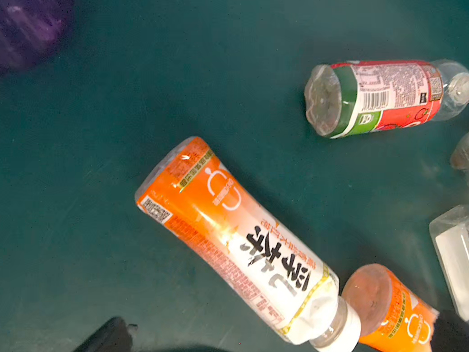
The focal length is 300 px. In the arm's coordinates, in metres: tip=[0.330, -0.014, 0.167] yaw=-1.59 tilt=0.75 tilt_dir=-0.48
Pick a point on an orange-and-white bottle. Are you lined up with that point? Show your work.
Orange-and-white bottle: pixel (240, 243)
Going straight down, the gripper lands at: (207, 264)
Offset right in the picture ≈ 0.019 m
Offset up in the picture ≈ 0.012 m
Picture right, in the arm's axes = (cos(yaw), sin(yaw)) = (cos(-1.59), sin(-1.59)) = (-0.019, -1.000)
Picture up, in the arm's axes = (-sin(yaw), cos(yaw)) = (1.000, -0.019)
Move = offset right · picture right + offset up · picture up = 0.019 · (-0.019, -1.000) + 0.012 · (1.000, -0.019) = (0.012, -0.019) m
Target = tip + move = (0.330, -0.014) + (0.012, -0.019) = (0.342, -0.033) m
Length of the move = √(0.012² + (-0.019)²) = 0.022 m
Lined up (within 0.02 m)? 0.022 ≥ 0.02, so no
